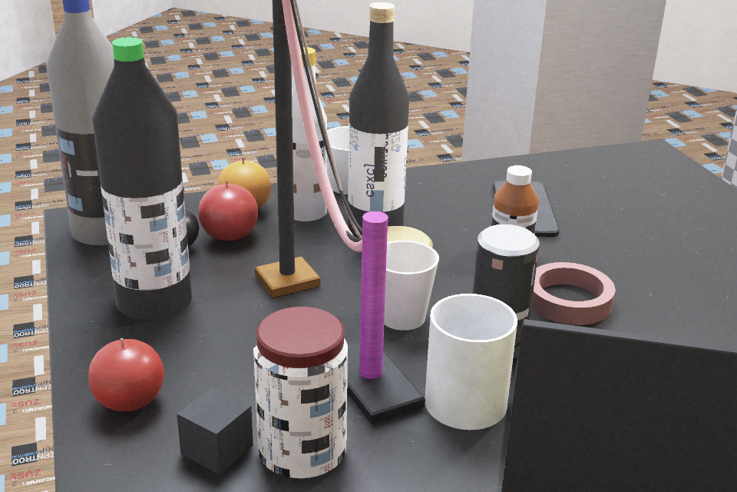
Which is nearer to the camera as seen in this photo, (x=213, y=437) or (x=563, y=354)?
(x=563, y=354)

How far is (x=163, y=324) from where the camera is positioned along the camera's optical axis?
107.0 centimetres

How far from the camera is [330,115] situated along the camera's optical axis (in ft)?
12.169

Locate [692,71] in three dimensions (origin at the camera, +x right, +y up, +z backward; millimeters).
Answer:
(1400, 752, -4081)

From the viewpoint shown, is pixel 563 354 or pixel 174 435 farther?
pixel 174 435

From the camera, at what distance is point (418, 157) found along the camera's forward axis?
133.12 inches

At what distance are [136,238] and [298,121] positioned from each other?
11.79 inches

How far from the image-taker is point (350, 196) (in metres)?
1.250

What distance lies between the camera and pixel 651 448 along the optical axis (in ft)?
2.503

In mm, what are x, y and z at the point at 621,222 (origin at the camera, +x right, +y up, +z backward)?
(352, 33, -1313)

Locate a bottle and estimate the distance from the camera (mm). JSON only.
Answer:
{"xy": [73, 110], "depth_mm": 1134}

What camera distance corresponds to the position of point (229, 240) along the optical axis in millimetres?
1225

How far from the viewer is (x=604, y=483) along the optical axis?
80.3 cm

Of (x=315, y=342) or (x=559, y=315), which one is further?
(x=559, y=315)

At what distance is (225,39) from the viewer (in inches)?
178.43

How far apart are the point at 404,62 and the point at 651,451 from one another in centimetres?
366.8

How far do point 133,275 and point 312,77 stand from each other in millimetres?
304

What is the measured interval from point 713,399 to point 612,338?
96 mm
